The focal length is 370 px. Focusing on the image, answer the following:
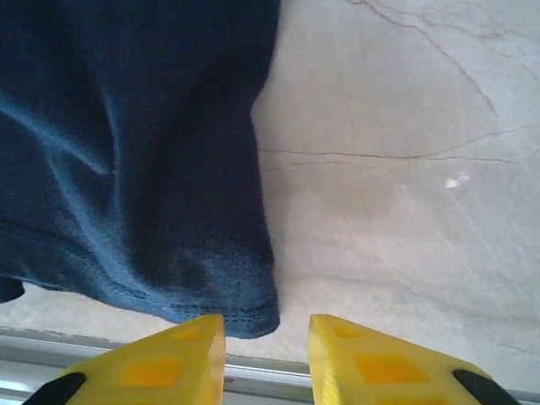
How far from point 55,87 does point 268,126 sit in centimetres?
6.0

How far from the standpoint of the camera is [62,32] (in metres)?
0.09

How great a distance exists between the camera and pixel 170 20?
0.09m

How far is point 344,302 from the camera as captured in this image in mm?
130

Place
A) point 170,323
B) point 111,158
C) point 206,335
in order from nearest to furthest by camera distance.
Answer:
point 206,335
point 111,158
point 170,323

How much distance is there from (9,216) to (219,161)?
8.3 cm

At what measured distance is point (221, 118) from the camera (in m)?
0.10

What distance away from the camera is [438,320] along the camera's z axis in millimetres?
128

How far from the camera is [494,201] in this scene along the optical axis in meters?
0.10

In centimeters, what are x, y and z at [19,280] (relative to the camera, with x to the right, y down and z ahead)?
(-10.3, 3.2, 14.6)

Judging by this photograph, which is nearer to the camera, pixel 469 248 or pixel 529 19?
pixel 529 19

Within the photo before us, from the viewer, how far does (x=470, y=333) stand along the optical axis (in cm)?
12.8

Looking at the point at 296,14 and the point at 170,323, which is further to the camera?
the point at 170,323

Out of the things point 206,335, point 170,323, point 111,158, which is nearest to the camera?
point 206,335

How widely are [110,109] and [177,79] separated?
0.069 ft

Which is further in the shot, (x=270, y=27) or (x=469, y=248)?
(x=469, y=248)

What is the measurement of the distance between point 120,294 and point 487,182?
0.12 metres

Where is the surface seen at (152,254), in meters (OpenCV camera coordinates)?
(-0.037, 0.017, 0.114)

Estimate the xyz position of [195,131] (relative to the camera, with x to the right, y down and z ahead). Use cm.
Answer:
(-2.1, -2.0, 10.2)

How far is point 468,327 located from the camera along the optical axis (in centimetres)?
12.7

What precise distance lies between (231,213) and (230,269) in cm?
1.9

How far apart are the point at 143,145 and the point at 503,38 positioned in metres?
0.09

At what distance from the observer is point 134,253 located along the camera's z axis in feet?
0.37
